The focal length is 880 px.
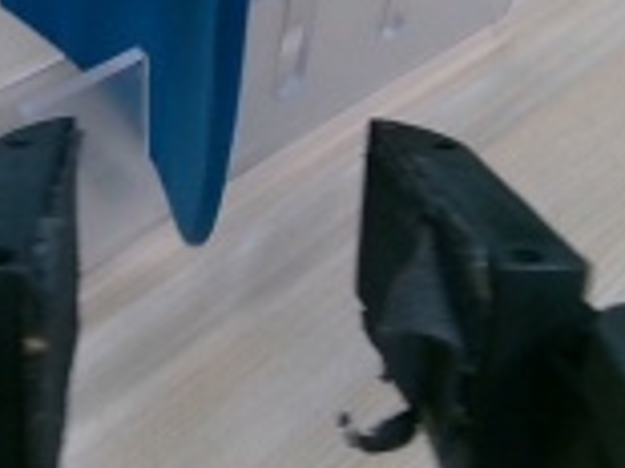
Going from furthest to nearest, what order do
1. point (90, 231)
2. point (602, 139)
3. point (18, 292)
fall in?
point (602, 139) > point (90, 231) > point (18, 292)

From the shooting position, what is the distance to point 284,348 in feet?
0.701

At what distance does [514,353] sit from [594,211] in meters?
0.185

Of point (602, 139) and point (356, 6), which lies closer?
point (356, 6)

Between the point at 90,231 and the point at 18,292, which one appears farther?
the point at 90,231

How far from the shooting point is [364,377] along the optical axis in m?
0.214

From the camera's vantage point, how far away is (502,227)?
0.288 ft

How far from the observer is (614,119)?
28.2cm

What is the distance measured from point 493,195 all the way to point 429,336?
0.054 ft

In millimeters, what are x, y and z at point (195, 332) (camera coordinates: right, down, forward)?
(-28, 24, 211)

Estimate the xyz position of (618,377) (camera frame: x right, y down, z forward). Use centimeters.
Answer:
(2.3, 1.1, 7.3)

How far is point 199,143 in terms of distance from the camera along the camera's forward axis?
150 millimetres

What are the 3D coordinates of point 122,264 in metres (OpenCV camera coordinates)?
(-0.048, 0.008, 0.216)

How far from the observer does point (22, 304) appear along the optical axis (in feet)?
0.245

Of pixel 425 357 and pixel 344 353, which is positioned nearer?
pixel 425 357

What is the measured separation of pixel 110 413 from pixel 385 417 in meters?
0.062

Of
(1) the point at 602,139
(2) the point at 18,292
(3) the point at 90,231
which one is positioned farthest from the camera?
(1) the point at 602,139

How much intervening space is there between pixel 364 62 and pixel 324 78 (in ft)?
0.060

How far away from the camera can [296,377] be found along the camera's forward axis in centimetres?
21.0

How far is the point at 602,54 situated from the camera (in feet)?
0.982

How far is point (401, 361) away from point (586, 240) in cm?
16.8

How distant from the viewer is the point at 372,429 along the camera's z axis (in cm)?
20.6

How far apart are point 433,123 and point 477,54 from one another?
0.122ft
